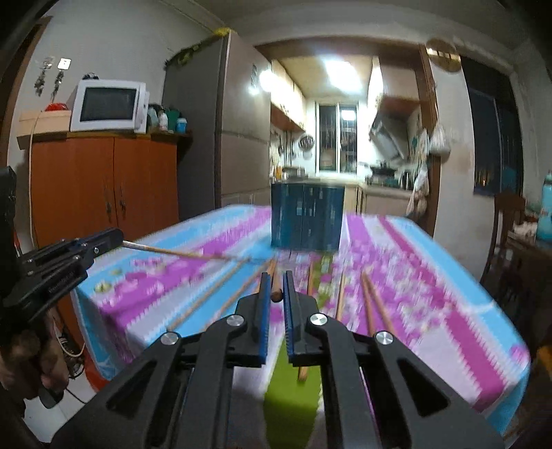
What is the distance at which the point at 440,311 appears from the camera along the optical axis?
0.676 feet

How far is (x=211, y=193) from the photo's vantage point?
1.101 metres

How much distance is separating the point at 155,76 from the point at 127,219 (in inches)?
43.03

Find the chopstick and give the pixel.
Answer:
[179,253]

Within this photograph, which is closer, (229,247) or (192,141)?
(229,247)

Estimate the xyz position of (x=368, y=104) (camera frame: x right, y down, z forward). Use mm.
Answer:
(1392, -1879, 2584)

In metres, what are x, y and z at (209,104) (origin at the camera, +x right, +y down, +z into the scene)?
(-0.375, -0.687, 0.992)

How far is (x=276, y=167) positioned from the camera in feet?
10.424

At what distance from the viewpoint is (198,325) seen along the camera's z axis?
0.676 ft

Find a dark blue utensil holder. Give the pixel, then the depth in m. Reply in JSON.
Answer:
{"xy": [307, 218], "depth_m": 0.406}

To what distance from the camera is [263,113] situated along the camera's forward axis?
133.3cm

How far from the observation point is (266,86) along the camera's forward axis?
129.0 cm

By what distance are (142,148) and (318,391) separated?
108.8 centimetres

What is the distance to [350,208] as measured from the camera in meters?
3.115

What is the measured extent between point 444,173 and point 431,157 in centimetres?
15.7

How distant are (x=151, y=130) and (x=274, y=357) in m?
1.113

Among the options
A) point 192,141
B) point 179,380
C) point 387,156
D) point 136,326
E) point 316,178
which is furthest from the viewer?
point 316,178

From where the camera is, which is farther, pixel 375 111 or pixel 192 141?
pixel 375 111

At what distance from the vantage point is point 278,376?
0.147m
